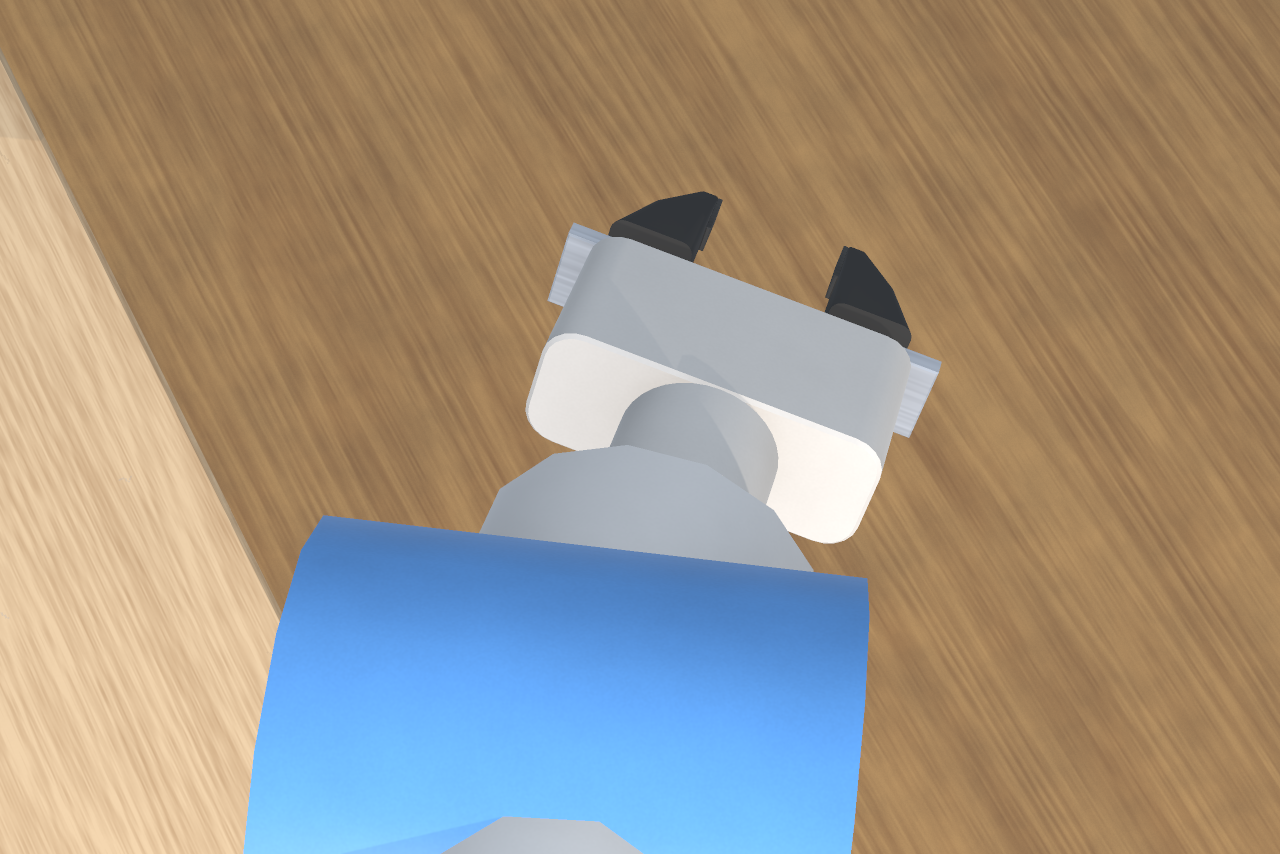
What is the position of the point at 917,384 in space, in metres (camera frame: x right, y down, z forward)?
(0.073, -0.011, 0.666)

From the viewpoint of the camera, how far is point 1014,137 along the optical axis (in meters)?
1.777

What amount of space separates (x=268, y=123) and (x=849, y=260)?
114.0cm

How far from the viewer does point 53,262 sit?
2.766 feet

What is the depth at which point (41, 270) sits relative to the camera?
842 mm

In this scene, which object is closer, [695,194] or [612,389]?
[612,389]

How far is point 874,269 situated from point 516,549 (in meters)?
0.199

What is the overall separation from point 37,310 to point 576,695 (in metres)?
0.400

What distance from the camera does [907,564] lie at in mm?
1647

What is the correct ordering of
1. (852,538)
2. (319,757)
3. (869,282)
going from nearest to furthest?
(319,757) < (869,282) < (852,538)

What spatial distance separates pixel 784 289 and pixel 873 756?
0.333 m

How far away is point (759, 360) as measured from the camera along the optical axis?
0.636 metres

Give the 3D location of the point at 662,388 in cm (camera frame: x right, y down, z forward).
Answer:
(0.6, -0.9, 62.2)

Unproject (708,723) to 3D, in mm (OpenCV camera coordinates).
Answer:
(13, 58, 491)

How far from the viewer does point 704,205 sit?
0.694 meters

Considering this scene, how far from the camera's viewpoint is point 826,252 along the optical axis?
1739 mm

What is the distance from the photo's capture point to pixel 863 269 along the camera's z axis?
690mm

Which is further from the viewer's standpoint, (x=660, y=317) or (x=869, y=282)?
(x=869, y=282)

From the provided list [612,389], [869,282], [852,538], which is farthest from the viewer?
[852,538]

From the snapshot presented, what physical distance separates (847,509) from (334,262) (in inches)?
44.64

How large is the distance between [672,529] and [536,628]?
2.19 inches

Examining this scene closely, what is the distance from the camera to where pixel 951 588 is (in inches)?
64.59

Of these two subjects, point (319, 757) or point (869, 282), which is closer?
point (319, 757)
